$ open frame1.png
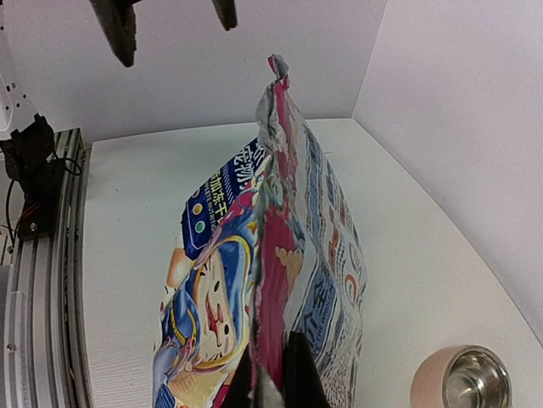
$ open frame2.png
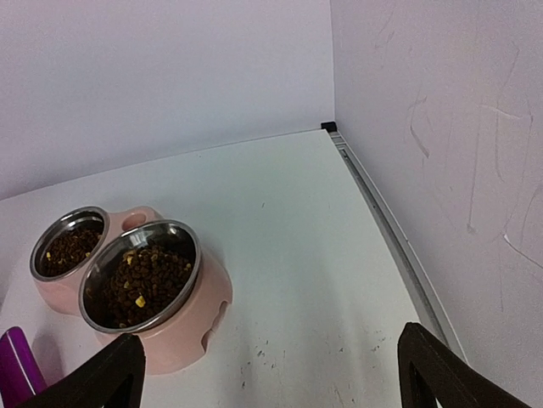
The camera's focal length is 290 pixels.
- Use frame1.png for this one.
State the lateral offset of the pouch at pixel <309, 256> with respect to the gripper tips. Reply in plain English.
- 23 millimetres right, approximately.
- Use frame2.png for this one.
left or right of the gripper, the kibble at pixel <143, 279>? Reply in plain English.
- My answer: left.
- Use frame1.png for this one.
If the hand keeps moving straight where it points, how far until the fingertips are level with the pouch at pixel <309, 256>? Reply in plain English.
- That'd be 52 millimetres.
